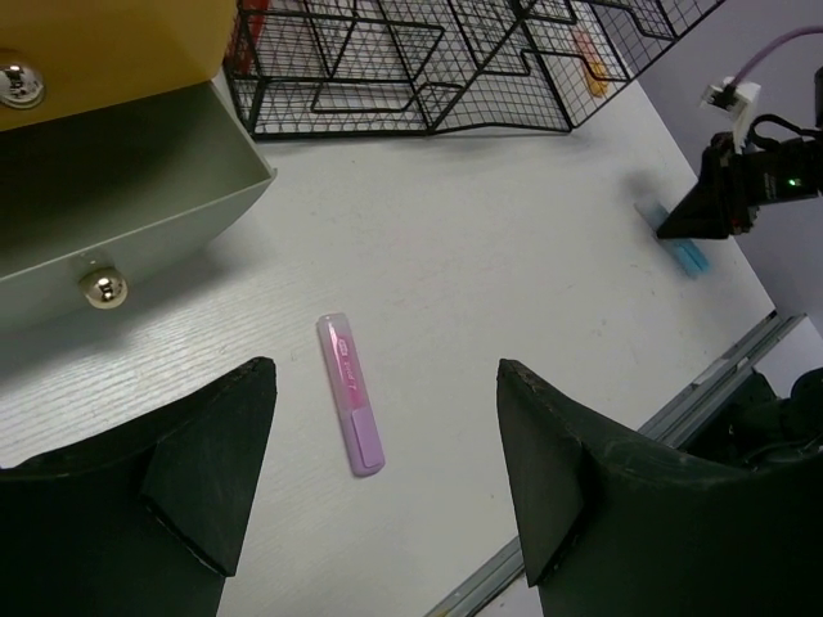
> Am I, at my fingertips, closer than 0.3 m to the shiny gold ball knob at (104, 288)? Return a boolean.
True
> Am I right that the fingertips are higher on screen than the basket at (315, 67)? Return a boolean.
False
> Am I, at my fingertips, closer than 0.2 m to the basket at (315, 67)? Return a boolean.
False
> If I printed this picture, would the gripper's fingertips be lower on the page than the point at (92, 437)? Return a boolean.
False
